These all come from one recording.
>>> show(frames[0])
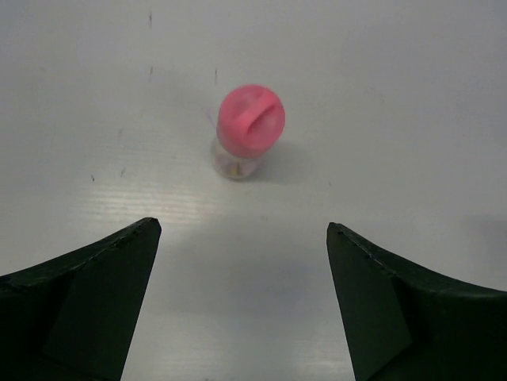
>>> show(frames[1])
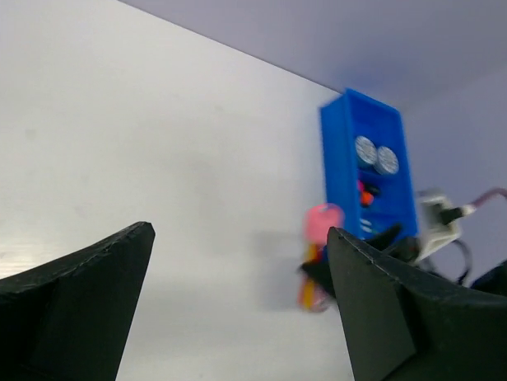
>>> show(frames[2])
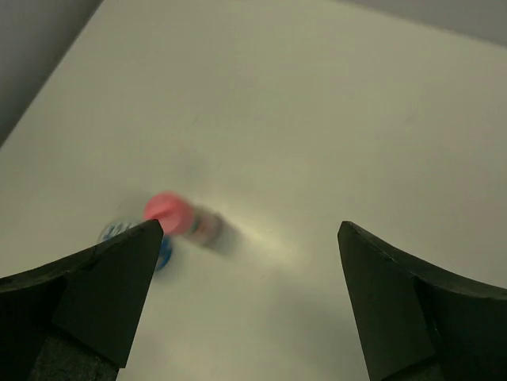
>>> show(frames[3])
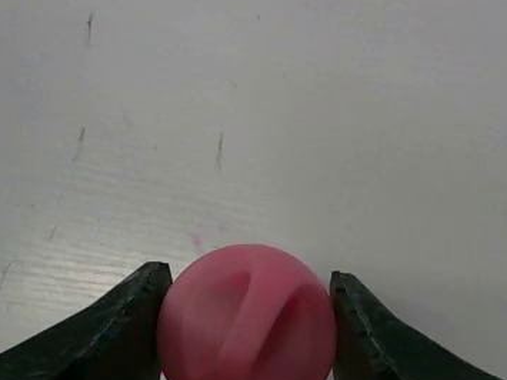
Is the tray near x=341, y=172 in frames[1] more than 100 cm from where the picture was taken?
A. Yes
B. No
B
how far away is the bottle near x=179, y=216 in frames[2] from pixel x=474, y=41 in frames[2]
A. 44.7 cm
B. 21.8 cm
A
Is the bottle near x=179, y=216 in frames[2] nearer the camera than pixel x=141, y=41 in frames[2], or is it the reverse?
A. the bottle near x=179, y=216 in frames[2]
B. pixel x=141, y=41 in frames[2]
A
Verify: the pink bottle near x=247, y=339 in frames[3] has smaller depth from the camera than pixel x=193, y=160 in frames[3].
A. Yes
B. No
A
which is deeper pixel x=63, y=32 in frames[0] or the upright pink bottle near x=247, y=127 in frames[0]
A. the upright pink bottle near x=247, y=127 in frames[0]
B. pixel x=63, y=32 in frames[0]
B
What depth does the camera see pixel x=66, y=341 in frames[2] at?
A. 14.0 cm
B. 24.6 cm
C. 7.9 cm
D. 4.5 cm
C
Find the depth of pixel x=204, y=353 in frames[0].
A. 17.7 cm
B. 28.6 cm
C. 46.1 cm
B
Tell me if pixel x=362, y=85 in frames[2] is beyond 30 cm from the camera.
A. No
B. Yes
B
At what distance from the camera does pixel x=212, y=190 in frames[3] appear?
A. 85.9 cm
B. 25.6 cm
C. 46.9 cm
B
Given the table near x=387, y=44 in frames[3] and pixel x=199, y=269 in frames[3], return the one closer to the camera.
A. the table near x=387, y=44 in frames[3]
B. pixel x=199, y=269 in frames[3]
B
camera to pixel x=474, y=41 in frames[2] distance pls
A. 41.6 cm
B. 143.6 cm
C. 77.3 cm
A
